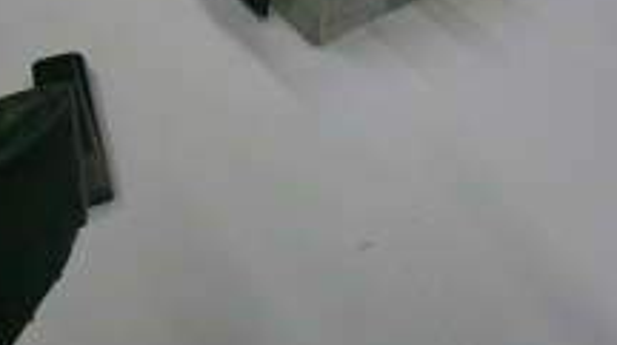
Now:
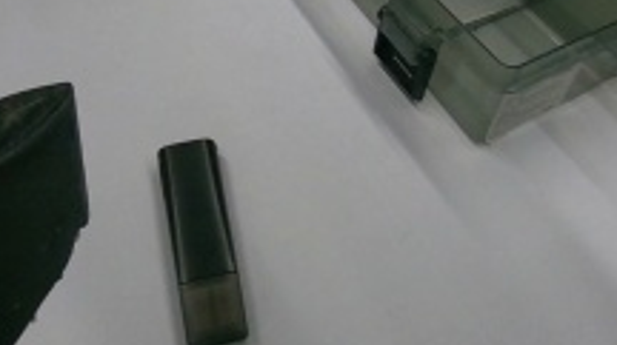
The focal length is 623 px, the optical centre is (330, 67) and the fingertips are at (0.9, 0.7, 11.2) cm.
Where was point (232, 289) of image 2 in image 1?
[99, 162]
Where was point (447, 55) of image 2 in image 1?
out of view
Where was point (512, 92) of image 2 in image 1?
out of view
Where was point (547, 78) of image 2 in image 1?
out of view
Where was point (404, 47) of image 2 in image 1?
out of view
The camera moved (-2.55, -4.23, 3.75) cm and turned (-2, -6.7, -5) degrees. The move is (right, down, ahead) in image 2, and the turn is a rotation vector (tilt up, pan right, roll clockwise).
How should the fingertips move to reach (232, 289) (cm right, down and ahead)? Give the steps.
In image 1: (99, 162)
Lens distortion: small
Without the rotation = (99, 162) rotated by (2, 6.7, 5) degrees = (173, 120)
Parallax in y = 120 - 289 = -169 px
Pixels from centre = 120 - 67 = 53 px
Depth = (focal length · move down - pixels from centre · move ahead) / parallax = (623 · (-4.23) - 53 · 3.75) / (-169) = (-2635.29 - 198.75) / (-169) = -2834.04 / (-169) = 16.8 cm
Right of the camera = (x - centre x) · depth / focal length = (232 - 330) · 16.8 / 623 = -2.6 cm
Down from the camera = (y - centre y) · depth / focal length = (289 - 67) · 16.8 / 623 = 6.0 cm
From the fingertips = (right, down, depth) - fingertips = (-2.6, 6.0, 16.8) - (0.9, 0.7, 11.2) = (-3.5, 5.3, 5.6) cm
Between the fingers? no
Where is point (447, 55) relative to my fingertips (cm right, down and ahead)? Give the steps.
In image 1: out of view, so can't triangulate
Estimated depth ≈ 20.0 cm
Right of the camera = (x - centre x) · depth / focal length = (447 - 330) · 20.0 / 623 = 3.8 cm
Down from the camera = (y - centre y) · depth / focal length = (55 - 67) · 20.0 / 623 = -0.4 cm
From the fingertips = (right, down, depth) - fingertips = (3.8, -0.4, 20.0) - (0.9, 0.7, 11.2) = (2.9, -1.1, 8.8) cm
Between the fingers? no
